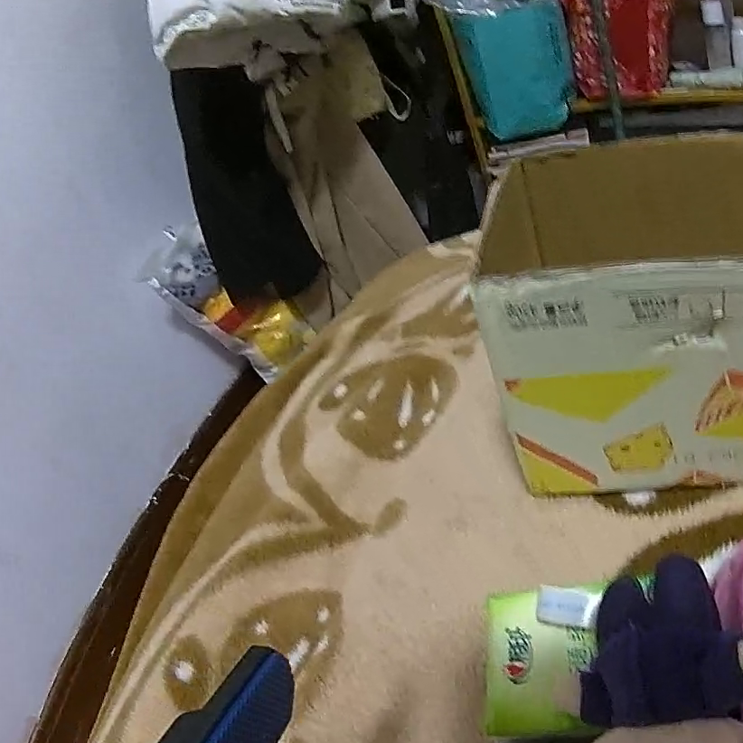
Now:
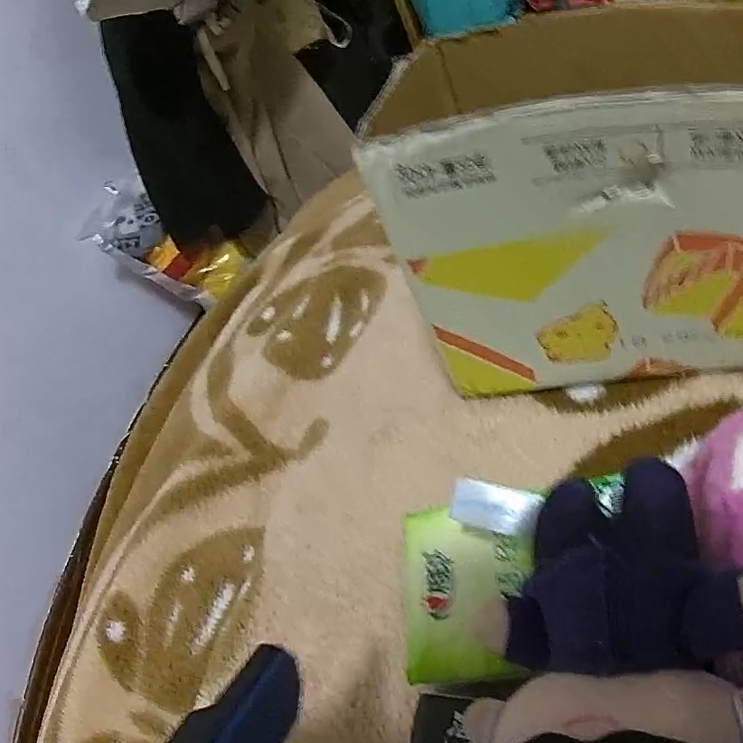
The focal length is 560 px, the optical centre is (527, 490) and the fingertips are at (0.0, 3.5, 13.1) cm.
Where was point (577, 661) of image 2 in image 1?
[628, 717]
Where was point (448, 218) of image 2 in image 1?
[543, 349]
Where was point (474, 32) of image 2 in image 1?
[552, 150]
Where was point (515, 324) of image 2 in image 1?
[587, 438]
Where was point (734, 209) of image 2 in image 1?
out of view
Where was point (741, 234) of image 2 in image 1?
out of view
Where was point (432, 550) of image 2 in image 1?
[513, 627]
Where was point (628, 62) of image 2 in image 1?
[687, 195]
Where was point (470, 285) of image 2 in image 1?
[554, 404]
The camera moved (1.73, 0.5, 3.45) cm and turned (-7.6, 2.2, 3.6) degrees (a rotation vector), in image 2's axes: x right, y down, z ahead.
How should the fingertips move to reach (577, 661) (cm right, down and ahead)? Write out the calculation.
Same point in image 1: (628, 717)
Lens distortion: too large to triangulate
Depth: about 11.0 cm
Right of the camera = (x - centre x) * depth / focal length = (577 - 527) * 11.0 / 560 = 1.0 cm
Down from the camera = (y - centre y) * depth / focal length = (661 - 490) * 11.0 / 560 = 3.4 cm
From the fingertips = (right, down, depth) - fingertips = (1.0, 3.4, 11.0) - (0.0, 3.5, 13.1) = (1.0, -0.1, -2.1) cm
Would closing now pinch that exact spot? yes
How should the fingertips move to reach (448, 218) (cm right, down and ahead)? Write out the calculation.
Same point in image 1: (543, 349)
Lens distortion: too large to triangulate
Depth: about 14.5 cm
Right of the camera: about -2.2 cm
Down from the camera: about -7.8 cm
From the fingertips = (right, down, depth) - fingertips = (-2.2, -7.8, 14.5) - (0.0, 3.5, 13.1) = (-2.2, -11.3, 1.4) cm
Would closing now pinch that exact spot? no
